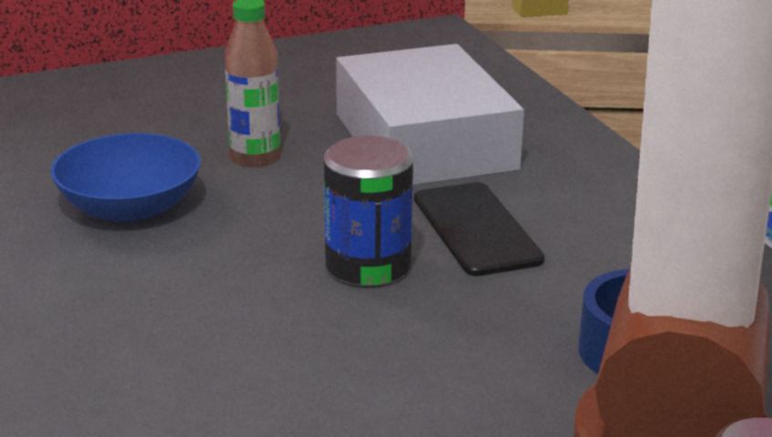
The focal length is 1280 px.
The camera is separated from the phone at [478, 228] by 1.2 metres.
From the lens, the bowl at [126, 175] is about 1.2 metres away.
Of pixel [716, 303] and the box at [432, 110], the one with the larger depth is the box at [432, 110].
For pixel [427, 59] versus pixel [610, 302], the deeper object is pixel [427, 59].
